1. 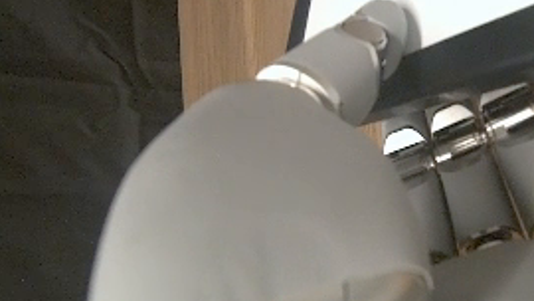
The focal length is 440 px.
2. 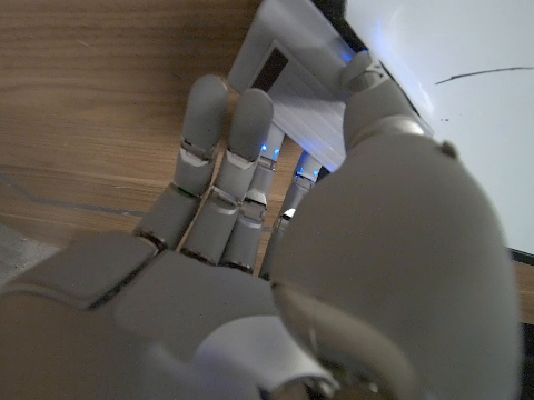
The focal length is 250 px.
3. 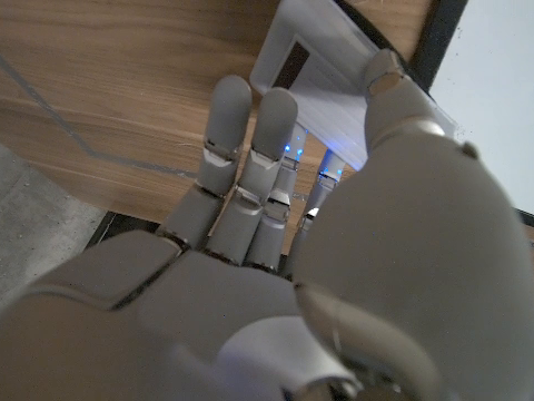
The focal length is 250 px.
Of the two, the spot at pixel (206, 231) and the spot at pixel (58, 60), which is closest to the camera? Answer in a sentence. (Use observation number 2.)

The spot at pixel (206, 231) is closest.

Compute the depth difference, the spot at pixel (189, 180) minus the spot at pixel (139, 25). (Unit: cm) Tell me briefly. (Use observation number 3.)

19.0cm.

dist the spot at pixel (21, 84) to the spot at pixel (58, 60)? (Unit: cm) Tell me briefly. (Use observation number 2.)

~6.0cm

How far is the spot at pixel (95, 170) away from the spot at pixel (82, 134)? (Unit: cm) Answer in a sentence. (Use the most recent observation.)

The distance is about 11.3cm.

